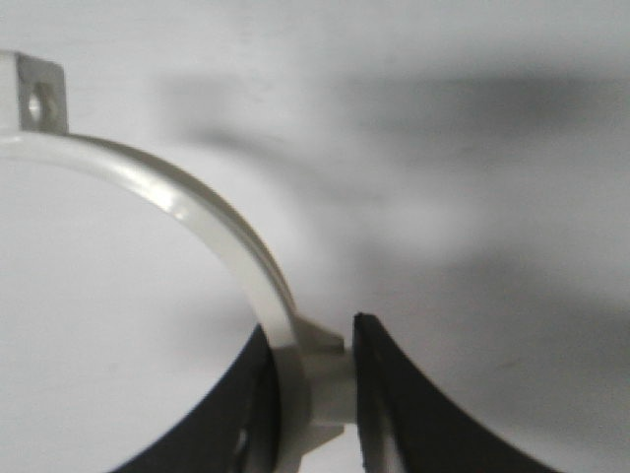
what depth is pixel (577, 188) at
15.2 cm
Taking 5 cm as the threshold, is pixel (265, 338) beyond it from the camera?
Yes
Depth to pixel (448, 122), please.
15.1 cm
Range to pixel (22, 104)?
9.6 cm
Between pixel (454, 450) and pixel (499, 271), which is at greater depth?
Pixel (499, 271)
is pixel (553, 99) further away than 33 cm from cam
No
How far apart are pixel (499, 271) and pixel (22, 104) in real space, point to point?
13.9 cm
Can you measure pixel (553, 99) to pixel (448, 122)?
3.1 cm
